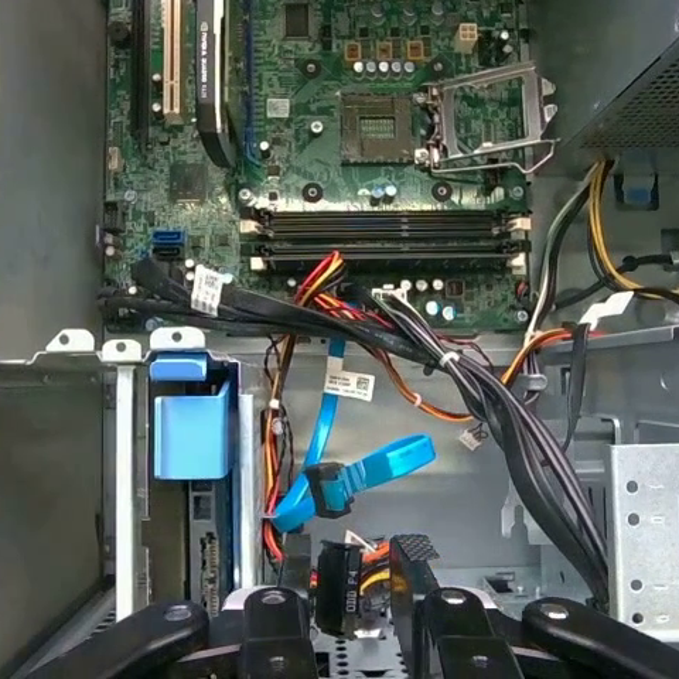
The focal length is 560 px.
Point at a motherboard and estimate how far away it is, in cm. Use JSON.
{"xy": [272, 126], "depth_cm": 33.1}
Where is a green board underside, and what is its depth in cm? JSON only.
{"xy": [166, 184], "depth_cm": 32.8}
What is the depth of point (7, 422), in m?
0.227
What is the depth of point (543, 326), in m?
0.330
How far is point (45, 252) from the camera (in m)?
0.237
